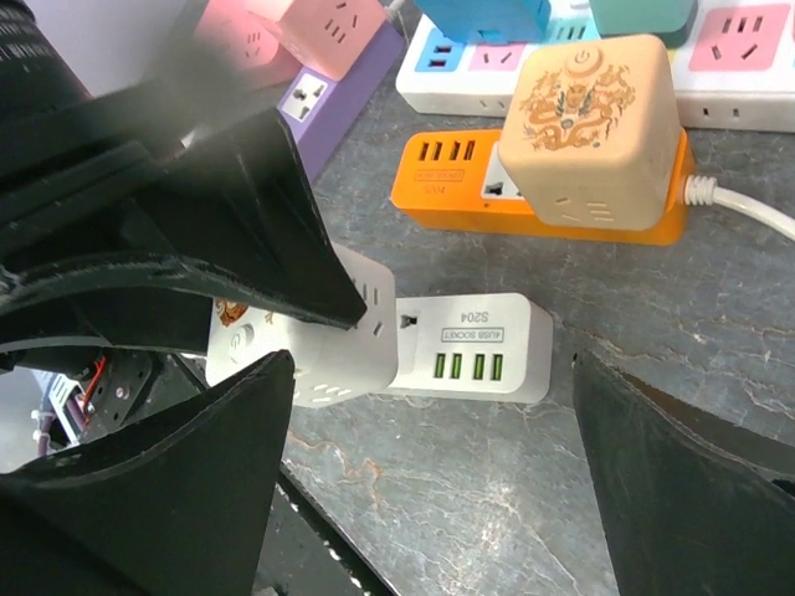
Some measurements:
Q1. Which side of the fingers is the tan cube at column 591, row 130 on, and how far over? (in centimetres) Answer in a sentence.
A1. Taken left-right from the claw, the tan cube at column 591, row 130 is located 5.7 cm to the right.

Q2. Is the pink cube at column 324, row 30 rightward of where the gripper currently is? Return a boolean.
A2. False

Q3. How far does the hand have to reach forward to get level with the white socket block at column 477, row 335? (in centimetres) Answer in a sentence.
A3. Measured along the approach axis, the fingertips are short of the white socket block at column 477, row 335 by 7.1 cm.

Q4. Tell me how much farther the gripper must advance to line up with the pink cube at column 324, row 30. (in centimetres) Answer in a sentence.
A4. Only counting the approach direction, the pink cube at column 324, row 30 is forward of the fingertip plane by 27.4 cm.

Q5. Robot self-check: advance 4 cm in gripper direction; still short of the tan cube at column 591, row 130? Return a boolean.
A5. True

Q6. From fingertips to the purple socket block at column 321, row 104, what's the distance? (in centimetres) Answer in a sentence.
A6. The purple socket block at column 321, row 104 lies roughly 29.1 cm from the fingertips.

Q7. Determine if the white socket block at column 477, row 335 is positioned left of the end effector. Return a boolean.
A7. False

